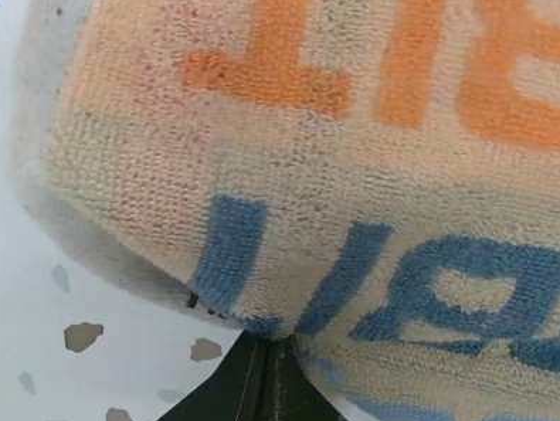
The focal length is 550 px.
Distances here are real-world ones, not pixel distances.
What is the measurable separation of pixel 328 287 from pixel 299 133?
3.5 cm

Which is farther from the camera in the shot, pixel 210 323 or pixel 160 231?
pixel 210 323

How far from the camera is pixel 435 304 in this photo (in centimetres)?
12.4

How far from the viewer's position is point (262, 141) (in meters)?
0.118

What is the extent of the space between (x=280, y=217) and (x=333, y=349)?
3.7 cm

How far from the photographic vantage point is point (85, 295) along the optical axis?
0.523 feet

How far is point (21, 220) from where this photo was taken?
15.5cm

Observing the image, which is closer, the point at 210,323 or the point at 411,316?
the point at 411,316

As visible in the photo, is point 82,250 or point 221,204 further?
point 82,250

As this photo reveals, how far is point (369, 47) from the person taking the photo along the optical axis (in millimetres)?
113

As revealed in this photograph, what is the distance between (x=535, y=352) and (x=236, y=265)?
72mm

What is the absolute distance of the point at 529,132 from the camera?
4.39 inches

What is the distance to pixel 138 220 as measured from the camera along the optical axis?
121 millimetres

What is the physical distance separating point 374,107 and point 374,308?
0.150ft

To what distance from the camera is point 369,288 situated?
0.125m

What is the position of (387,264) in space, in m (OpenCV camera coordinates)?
(0.024, 0.012, 0.122)

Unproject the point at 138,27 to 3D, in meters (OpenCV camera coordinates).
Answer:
(-0.029, -0.038, 0.119)

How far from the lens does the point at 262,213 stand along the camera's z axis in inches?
4.75

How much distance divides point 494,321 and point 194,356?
84 mm

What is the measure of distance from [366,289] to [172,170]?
5.1 centimetres

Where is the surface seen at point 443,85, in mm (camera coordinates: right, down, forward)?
(33, -25, 113)
